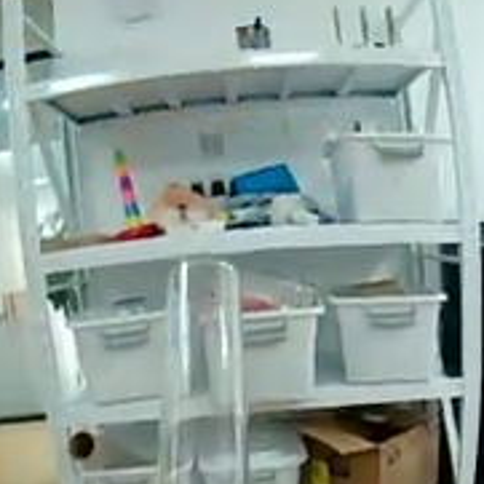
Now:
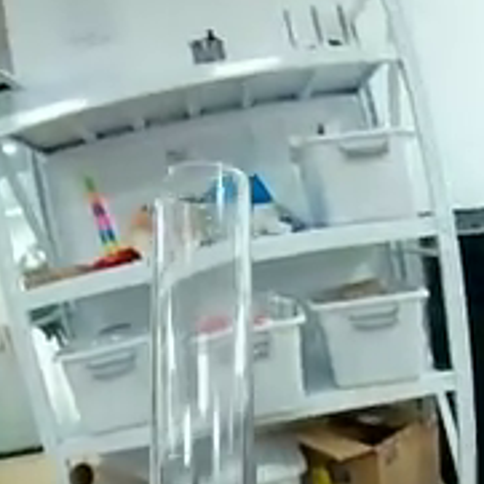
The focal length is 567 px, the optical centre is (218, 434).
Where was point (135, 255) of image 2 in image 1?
[158, 230]
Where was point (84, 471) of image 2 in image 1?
[84, 440]
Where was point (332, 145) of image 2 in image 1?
[367, 143]
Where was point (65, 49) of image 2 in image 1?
[109, 23]
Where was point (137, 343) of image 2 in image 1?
[152, 317]
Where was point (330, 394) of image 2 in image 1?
[338, 388]
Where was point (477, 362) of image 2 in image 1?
out of view
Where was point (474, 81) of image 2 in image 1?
out of view
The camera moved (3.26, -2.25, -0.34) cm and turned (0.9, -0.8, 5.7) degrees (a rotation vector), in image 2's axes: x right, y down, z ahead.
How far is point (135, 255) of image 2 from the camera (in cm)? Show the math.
Same point in image 1: (158, 230)
Lens distortion: too large to triangulate
Depth by eye ≈ 156.9 cm
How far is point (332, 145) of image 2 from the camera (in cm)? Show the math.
Same point in image 1: (367, 143)
Lens distortion: too large to triangulate
Depth by eye ≈ 123.4 cm
